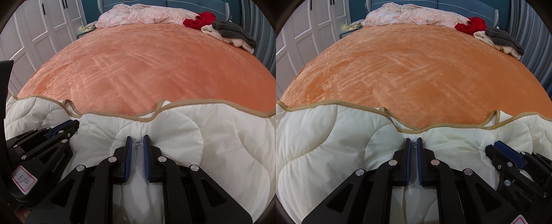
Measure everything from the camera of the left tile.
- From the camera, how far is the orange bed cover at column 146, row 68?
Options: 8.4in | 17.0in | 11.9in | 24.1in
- 8.4in
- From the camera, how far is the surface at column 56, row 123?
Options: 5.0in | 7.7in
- 5.0in
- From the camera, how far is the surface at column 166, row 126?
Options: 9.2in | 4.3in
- 4.3in
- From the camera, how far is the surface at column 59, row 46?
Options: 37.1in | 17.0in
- 37.1in
